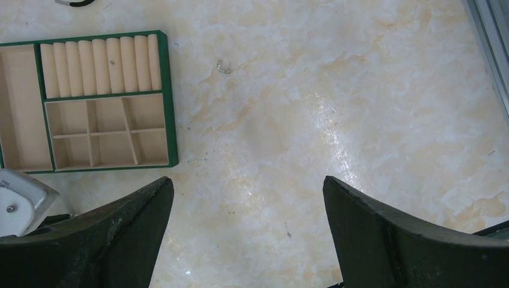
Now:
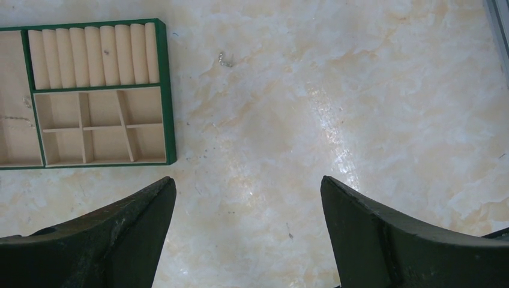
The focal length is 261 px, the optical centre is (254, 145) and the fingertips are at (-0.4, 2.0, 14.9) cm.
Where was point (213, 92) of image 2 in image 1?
[212, 98]
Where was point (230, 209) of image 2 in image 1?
[230, 210]
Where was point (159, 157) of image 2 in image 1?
[161, 160]
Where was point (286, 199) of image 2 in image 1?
[284, 199]
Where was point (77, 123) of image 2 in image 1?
[84, 129]
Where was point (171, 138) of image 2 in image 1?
[173, 141]
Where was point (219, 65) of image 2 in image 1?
[218, 72]
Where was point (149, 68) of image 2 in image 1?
[152, 76]
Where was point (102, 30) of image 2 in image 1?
[108, 42]
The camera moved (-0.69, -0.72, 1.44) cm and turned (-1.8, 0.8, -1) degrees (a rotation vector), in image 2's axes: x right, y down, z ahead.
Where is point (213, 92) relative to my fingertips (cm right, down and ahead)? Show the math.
Match in image 1: (212, 98)
Lens distortion: small
Corrected for the turn = (212, 98) rotated by (1.8, -0.8, 1) degrees = (209, 89)
Disparity in x = 209 − 213 = -4 px, too small to triangulate
Estimated depth ≈ 29.5 cm
Right of the camera = (x − centre x) × depth ÷ focal length = (213 − 254) × 29.5 ÷ 261 = -4.6 cm
Down from the camera = (y − centre y) × depth ÷ focal length = (92 − 145) × 29.5 ÷ 261 = -6.0 cm
Offset = (right, down, depth) − fingertips = (-4.6, -6.0, 29.5) − (-0.4, 2.0, 14.9) = (-4.2, -8.0, 14.6) cm
Would closing now pinch that exact spot? no
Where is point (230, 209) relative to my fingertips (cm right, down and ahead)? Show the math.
Match in image 1: (230, 210)
Lens distortion: small
Corrected for the turn = (230, 210) rotated by (1.8, -0.8, 1) degrees = (225, 201)
Disparity in y = 201 − 209 = -8 px, too small to triangulate
Estimated depth ≈ 31.6 cm
Right of the camera = (x − centre x) × depth ÷ focal length = (230 − 254) × 31.6 ÷ 261 = -2.9 cm
Down from the camera = (y − centre y) × depth ÷ focal length = (209 − 145) × 31.6 ÷ 261 = 7.7 cm
Offset = (right, down, depth) − fingertips = (-2.9, 7.7, 31.6) − (-0.4, 2.0, 14.9) = (-2.5, 5.7, 16.7) cm
Would closing now pinch that exact spot? no
